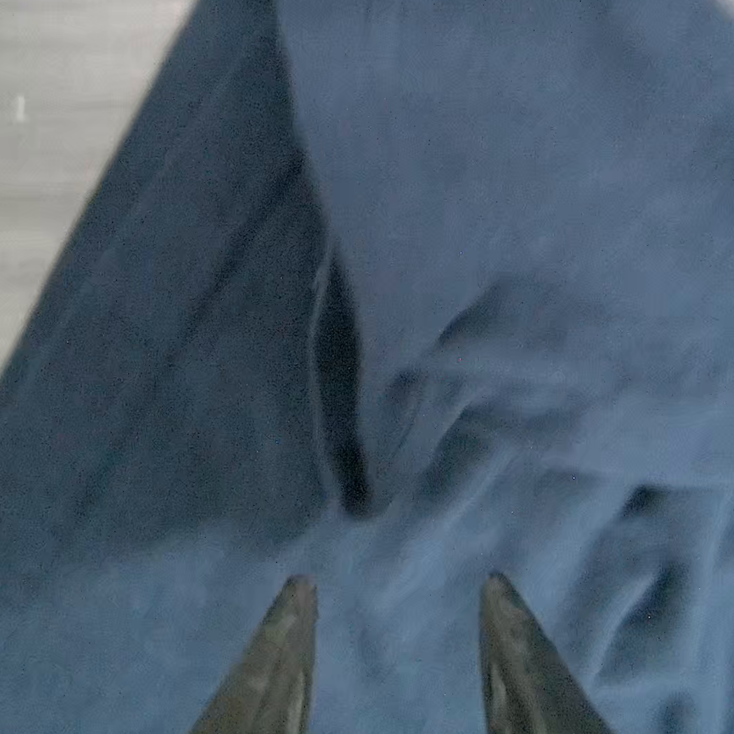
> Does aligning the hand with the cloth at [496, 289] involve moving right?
yes
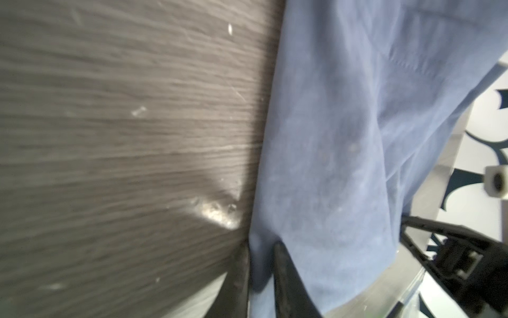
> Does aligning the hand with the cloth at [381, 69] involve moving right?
yes
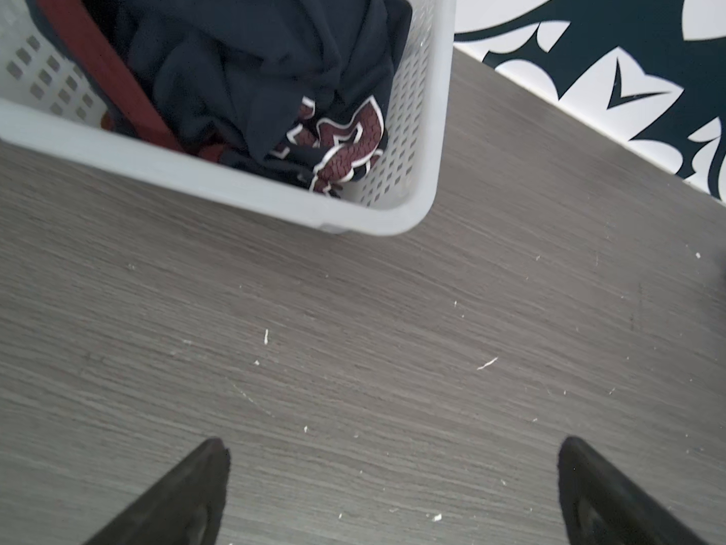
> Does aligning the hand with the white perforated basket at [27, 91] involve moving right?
no
